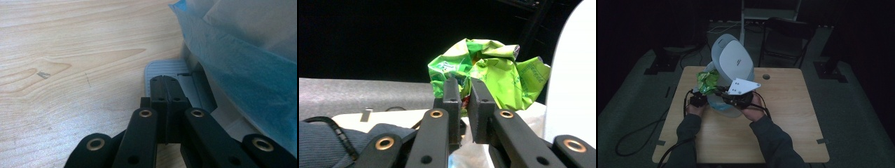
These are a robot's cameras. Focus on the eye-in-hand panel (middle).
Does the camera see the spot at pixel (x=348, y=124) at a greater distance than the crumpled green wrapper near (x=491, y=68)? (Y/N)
Y
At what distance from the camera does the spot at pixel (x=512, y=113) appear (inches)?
2.8
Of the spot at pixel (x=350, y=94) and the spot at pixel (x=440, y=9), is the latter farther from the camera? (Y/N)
N
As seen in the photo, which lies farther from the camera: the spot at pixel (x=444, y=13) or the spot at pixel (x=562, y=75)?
spot at pixel (x=444, y=13)
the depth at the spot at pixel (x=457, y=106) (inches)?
3.1
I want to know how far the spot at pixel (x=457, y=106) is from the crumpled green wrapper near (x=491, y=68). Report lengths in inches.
2.5
